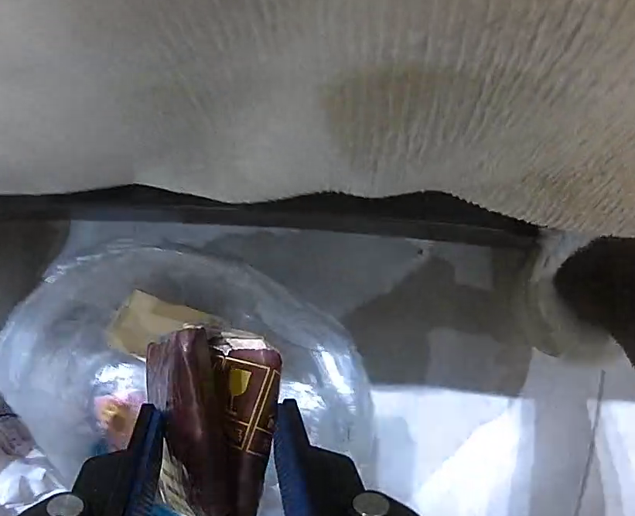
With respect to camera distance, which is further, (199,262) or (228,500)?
(199,262)

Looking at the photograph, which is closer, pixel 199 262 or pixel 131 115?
pixel 131 115

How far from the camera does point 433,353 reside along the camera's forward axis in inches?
14.20

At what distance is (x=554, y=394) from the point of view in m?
0.35

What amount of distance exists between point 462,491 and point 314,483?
12.64 inches

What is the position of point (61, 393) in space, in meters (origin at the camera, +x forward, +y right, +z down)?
(0.295, -0.182, 0.097)

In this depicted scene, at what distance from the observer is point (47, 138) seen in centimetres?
9.3

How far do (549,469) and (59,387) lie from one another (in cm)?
40.2

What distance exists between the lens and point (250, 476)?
0.355ft

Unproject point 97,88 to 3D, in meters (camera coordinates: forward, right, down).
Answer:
(0.073, -0.037, -0.031)

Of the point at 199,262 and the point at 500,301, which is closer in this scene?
the point at 199,262

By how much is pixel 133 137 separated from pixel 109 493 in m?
0.07

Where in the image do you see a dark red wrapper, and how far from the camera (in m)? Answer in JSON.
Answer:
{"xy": [220, 415], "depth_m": 0.112}

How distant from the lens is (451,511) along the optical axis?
34.2cm

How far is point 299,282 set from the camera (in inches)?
14.57

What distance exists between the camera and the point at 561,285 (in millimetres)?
284

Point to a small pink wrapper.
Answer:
(114, 407)

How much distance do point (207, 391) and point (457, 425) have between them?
29.5 cm

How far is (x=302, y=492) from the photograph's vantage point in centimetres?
8.3
